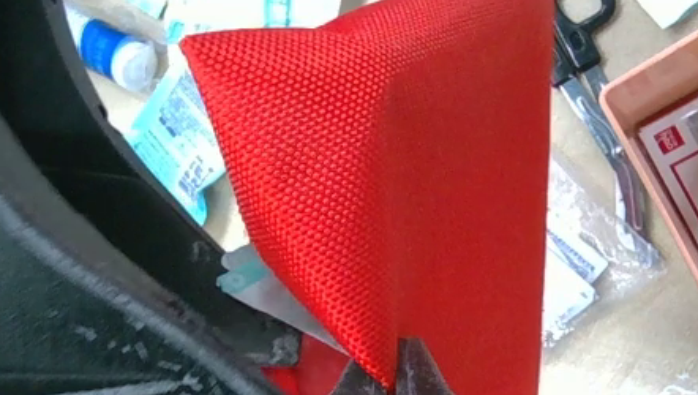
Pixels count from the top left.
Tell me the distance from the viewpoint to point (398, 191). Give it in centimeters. It's about 12.6 centimeters away.
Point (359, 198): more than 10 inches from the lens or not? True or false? false
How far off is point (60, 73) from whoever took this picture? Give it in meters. Roughly 0.164 meters from the viewpoint.
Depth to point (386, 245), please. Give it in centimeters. I'd say 11.8 centimeters.
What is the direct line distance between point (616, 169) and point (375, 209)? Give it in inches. I get 9.4 inches.
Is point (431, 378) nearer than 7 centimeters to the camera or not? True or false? false
